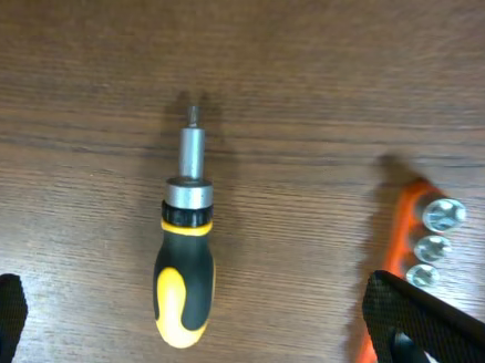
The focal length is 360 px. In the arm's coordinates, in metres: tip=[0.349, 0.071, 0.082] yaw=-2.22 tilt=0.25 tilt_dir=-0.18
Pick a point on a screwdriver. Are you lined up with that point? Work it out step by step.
Screwdriver: at (185, 267)
Going straight down, the gripper lands at: (213, 201)
Offset right in the image ≈ -0.011 m
Offset up in the image ≈ -0.028 m
Image right, in the arm's axes = (cos(yaw), sin(yaw)) = (cos(-2.22), sin(-2.22)) = (-0.605, -0.797)
Image up, in the arm's axes = (-sin(yaw), cos(yaw)) = (0.797, -0.605)
Move = offset right × image right + offset up × image up = -0.011 × (-0.605, -0.797) + (-0.028) × (0.797, -0.605) = (-0.016, 0.026) m
Goal = tip + move = (0.349, 0.071) + (-0.016, 0.026) = (0.333, 0.097) m
Length of the move = √((-0.016)² + 0.026²) = 0.031 m
Lined up (within 0.02 m)? 0.031 ≥ 0.02, so no
